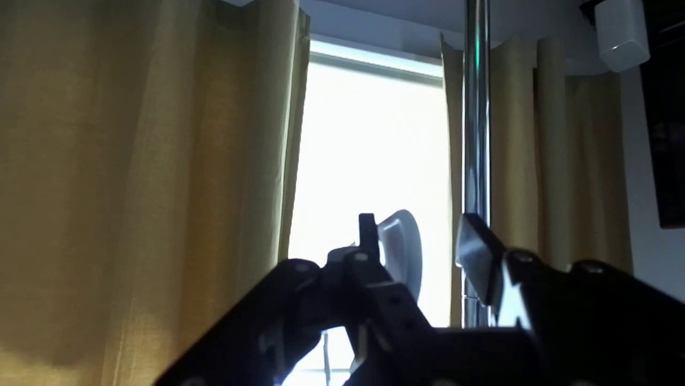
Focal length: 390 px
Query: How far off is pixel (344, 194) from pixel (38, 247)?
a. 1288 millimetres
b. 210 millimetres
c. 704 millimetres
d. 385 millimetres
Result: c
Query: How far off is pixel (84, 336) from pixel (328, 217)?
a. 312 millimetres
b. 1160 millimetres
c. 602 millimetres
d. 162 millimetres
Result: c
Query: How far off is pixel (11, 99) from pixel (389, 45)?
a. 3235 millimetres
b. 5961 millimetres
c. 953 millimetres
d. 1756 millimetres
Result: c
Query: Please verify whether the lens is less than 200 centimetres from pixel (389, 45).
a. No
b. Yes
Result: b
